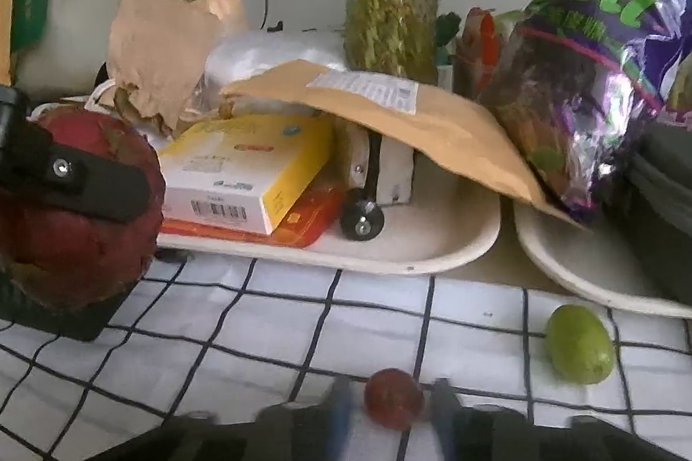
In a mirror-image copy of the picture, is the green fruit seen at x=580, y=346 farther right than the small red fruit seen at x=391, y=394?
no
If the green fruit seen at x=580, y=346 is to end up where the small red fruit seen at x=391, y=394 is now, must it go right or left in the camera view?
left
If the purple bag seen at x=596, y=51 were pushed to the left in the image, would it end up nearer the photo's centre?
yes
